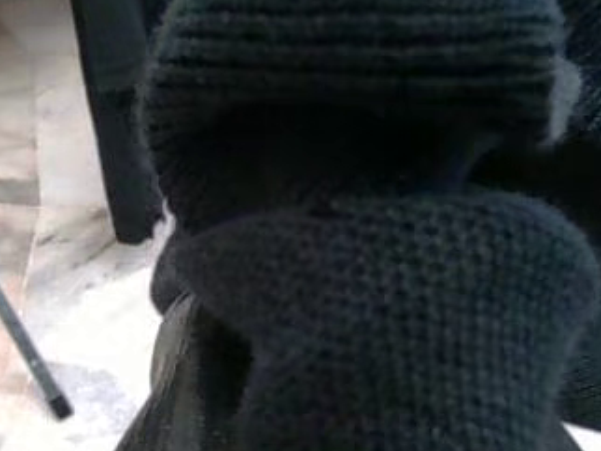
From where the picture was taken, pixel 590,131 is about 7.7 centimeters away.
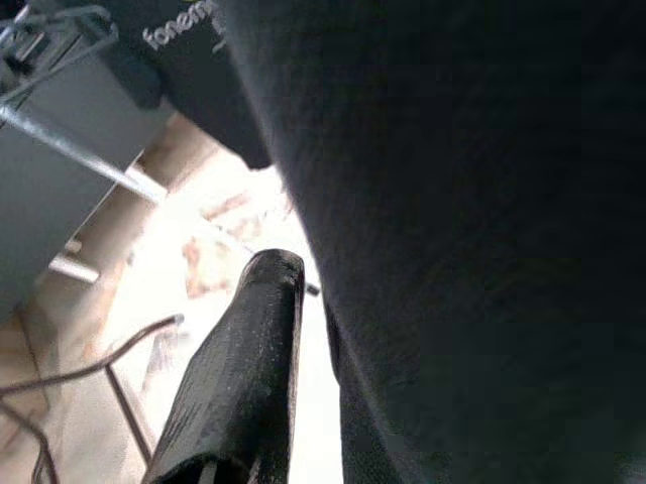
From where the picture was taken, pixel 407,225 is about 7.0 centimeters away.
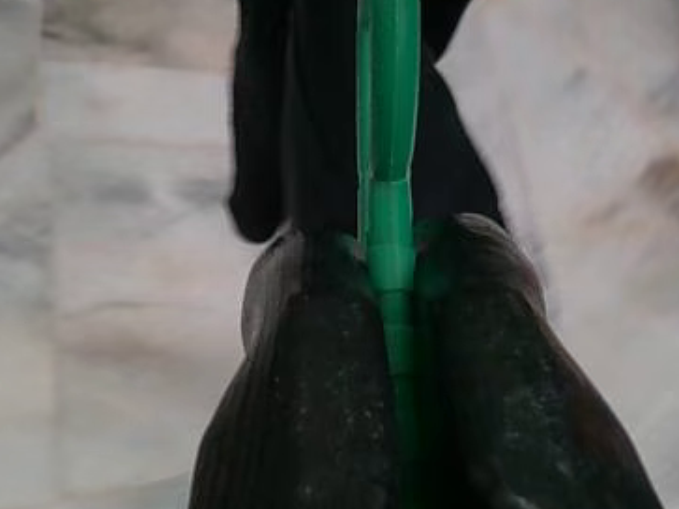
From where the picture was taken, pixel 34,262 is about 89.3 centimeters away.
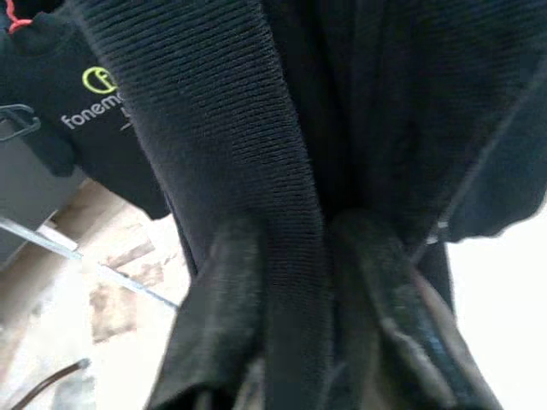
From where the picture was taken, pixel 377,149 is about 9.0 centimeters away.
